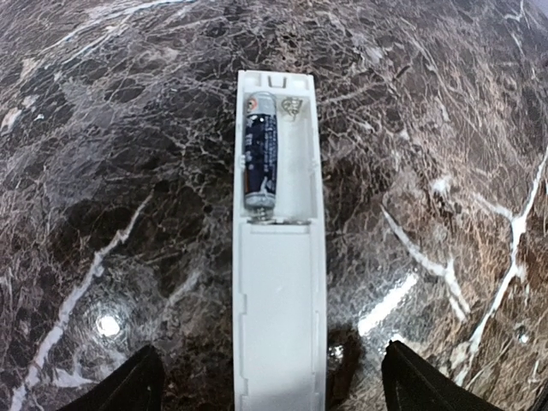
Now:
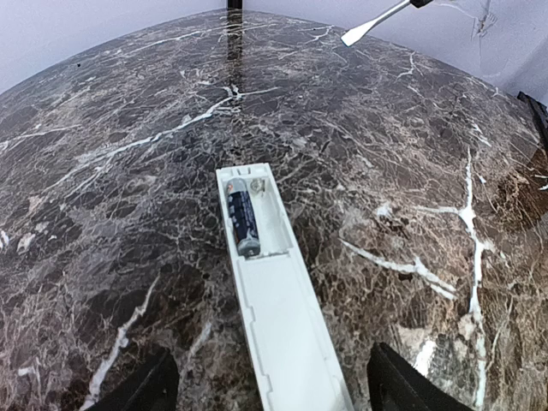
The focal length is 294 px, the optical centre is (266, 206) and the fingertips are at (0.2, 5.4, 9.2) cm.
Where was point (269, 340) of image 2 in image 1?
[256, 338]
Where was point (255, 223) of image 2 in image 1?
[276, 168]
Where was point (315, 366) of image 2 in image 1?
[300, 380]
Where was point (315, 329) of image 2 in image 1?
[313, 338]
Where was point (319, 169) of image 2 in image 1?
[387, 101]
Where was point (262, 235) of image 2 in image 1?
[281, 182]
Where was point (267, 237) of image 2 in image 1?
[288, 185]
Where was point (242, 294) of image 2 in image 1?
[237, 274]
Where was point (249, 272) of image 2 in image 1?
[252, 244]
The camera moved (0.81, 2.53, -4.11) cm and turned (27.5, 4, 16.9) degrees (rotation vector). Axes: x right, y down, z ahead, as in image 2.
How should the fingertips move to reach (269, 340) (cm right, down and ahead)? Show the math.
Match in image 1: (256, 338)
Lens distortion: small
With the camera's turn undone = (256, 338) rotated by (-27.5, -4, -16.9) degrees = (310, 574)
Parallax in y = 574 - 340 = 234 px
Pixels from centre = 574 - 206 = 368 px
Depth = (focal length * move down - pixels from centre * move ahead) / parallax = (294 * 2.53 - 368 * (-4.11)) / 234 = (743.82 - (-1512.48)) / 234 = 2256.3 / 234 = 9.6 cm
Right of the camera: about 0.1 cm
Down from the camera: about 4.7 cm
Offset = (right, down, depth) - fingertips = (0.1, 4.7, 9.6) - (0.2, 5.4, 9.2) = (-0.1, -0.7, 0.4) cm
Between the fingers? maybe
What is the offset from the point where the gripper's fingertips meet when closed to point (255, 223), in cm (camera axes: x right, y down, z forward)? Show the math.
Match in image 1: (276, 168)
Lens distortion: small
With the camera's turn undone = (276, 168) rotated by (-27.5, -4, -16.9) degrees = (265, 313)
Parallax in y = 313 - 223 = 90 px
Pixels from centre = 313 - 206 = 107 px
Depth = (focal length * move down - pixels from centre * move ahead) / parallax = (294 * 2.53 - 107 * (-4.11)) / 90 = (743.82 - (-439.77)) / 90 = 1183.59 / 90 = 13.2 cm
Right of the camera = (x - centre x) * depth / focal length = (255 - 266) * 13.2 / 294 = -0.5 cm
Down from the camera = (y - centre y) * depth / focal length = (223 - 206) * 13.2 / 294 = 0.8 cm
Offset = (right, down, depth) - fingertips = (-0.5, 0.8, 13.2) - (0.2, 5.4, 9.2) = (-0.7, -4.6, 4.0) cm
Between the fingers? no
